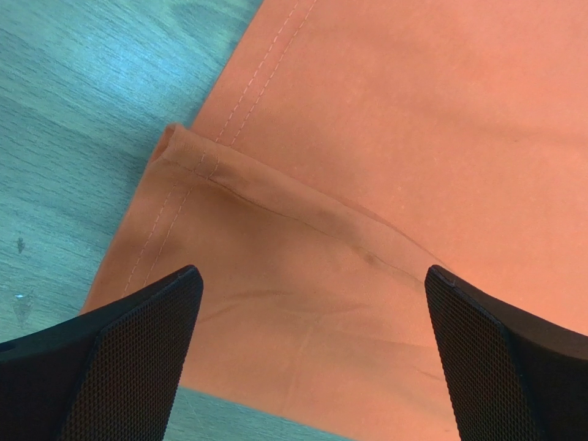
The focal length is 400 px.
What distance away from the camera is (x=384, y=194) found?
192mm

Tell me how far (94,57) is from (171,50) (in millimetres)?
27

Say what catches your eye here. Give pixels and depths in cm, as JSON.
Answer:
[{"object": "orange t-shirt", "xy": [449, 138], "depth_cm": 19.4}]

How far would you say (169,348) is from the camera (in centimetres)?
12.3

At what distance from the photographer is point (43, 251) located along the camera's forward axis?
161 mm

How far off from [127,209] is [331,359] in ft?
0.400

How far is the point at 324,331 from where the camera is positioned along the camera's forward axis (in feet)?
0.658

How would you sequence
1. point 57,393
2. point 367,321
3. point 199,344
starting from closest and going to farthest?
point 57,393 → point 199,344 → point 367,321

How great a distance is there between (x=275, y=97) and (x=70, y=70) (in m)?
0.075

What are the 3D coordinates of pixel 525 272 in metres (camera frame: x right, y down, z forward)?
(0.139, 0.031, 0.227)

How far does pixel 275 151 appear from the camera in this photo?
17.4cm

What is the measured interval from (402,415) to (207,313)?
0.133 m

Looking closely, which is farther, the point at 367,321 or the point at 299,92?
the point at 367,321

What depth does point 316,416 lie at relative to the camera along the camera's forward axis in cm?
21.1

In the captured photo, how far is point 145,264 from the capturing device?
17.1 cm

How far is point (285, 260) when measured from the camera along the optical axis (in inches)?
7.35

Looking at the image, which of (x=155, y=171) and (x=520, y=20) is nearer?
(x=155, y=171)

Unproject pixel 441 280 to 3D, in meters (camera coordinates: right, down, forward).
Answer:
(0.048, 0.020, 0.127)
